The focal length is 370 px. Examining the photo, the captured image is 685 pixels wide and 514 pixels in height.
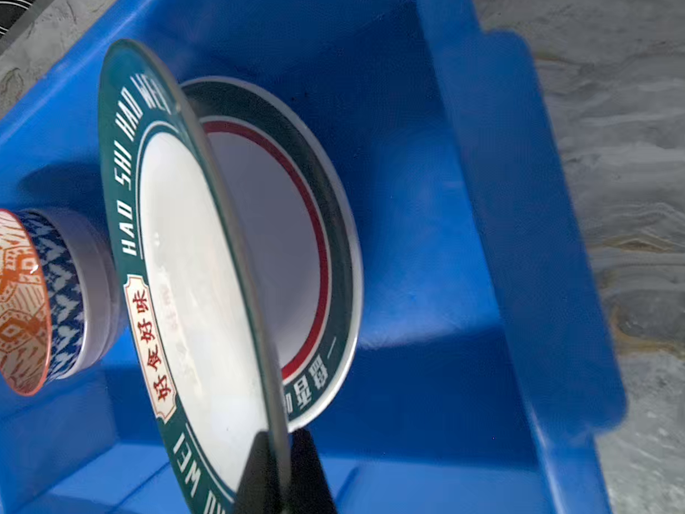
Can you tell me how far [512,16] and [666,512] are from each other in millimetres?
202

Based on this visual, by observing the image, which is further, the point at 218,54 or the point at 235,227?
the point at 218,54

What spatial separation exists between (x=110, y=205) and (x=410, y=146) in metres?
0.157

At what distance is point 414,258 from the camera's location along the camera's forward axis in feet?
0.652

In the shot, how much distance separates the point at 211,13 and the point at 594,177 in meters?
0.174

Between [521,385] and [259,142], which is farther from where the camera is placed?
[259,142]

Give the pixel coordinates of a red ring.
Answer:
(287, 237)

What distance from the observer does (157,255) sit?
0.559 ft

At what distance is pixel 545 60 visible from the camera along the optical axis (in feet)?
0.559

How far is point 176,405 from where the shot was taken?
0.182 m

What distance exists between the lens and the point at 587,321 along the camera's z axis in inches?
3.63

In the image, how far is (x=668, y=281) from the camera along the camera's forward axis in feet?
0.551

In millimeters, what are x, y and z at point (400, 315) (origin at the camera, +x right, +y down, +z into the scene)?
(28, 28, 206)

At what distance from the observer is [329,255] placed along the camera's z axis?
17.1cm

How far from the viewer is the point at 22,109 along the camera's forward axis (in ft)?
0.573

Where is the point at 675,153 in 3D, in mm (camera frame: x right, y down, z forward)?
(122, -37, 161)

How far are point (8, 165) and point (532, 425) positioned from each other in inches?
11.62

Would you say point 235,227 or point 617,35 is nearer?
point 235,227
